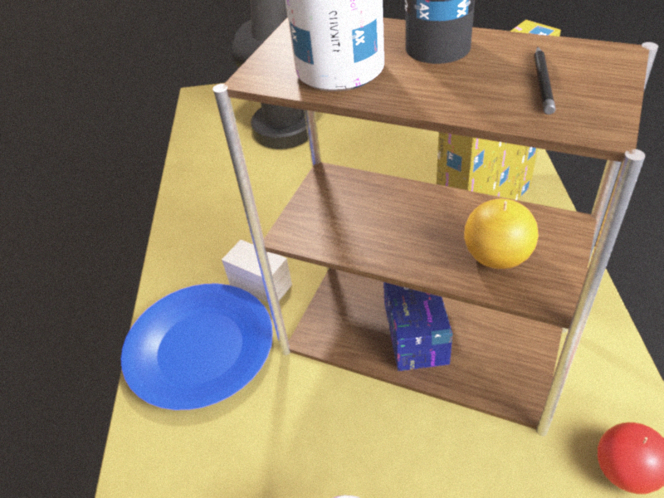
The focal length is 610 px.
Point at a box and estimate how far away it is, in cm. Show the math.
Pixel: (417, 328)
Endpoints: (389, 328), (448, 317)
Size in pixels = sqrt((448 - 389)^2 + (328 - 317)^2) = 60 px
Physical size ≈ 7.5 cm
Distance = focal length * physical size / size in pixels = 610 * 7.5 / 60 = 76.2 cm
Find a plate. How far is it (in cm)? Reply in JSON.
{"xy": [197, 346], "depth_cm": 86.0}
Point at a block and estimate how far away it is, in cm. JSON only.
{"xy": [249, 271], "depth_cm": 87.6}
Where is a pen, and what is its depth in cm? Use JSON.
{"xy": [544, 82], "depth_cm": 49.2}
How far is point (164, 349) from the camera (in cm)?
86.2
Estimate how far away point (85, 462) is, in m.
1.50
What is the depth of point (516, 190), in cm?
99.3
